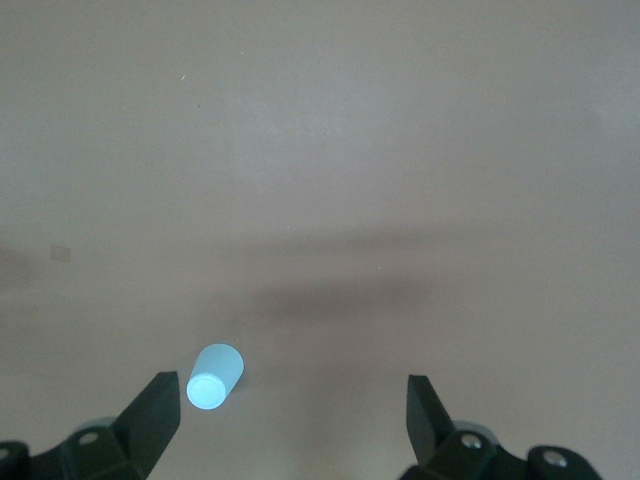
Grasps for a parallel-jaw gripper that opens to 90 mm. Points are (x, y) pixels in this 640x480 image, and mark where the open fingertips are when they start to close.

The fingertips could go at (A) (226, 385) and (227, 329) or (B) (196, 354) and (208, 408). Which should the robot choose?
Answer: B

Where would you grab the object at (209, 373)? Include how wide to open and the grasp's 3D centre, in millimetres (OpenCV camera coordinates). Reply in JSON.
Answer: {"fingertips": [[187, 367], [238, 390]], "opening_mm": 83, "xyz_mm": [-162, 205, 574]}

